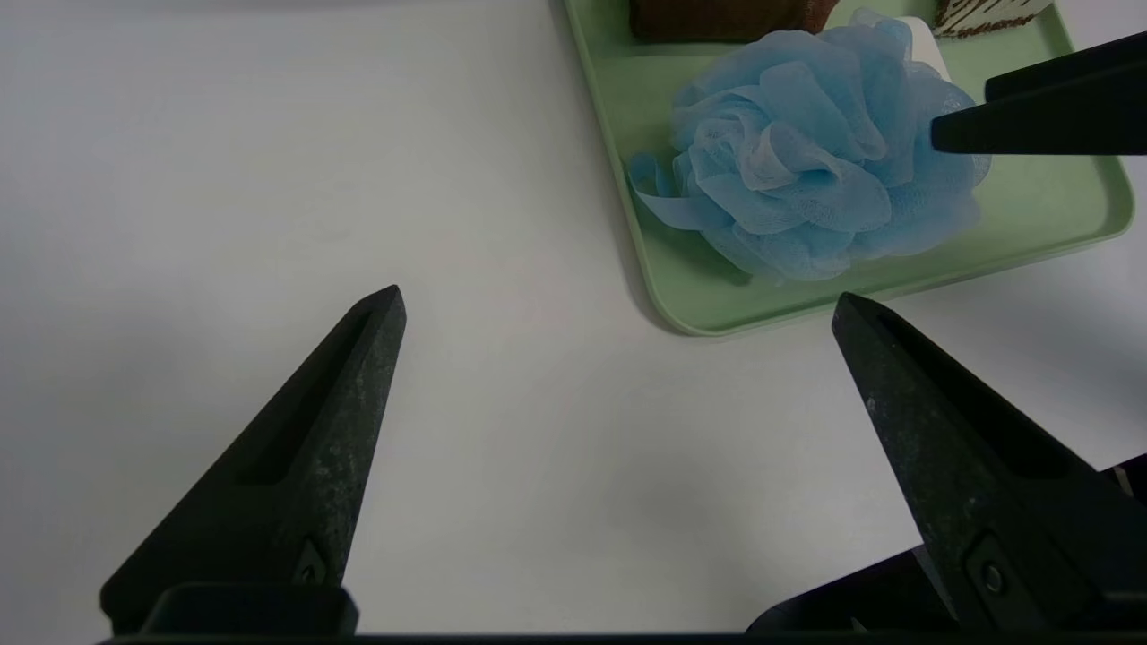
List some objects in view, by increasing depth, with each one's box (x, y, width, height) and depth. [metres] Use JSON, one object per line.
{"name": "blue mesh bath sponge", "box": [629, 11, 361, 269], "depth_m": 0.234}
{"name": "green tray", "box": [565, 0, 569, 336], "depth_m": 0.394}

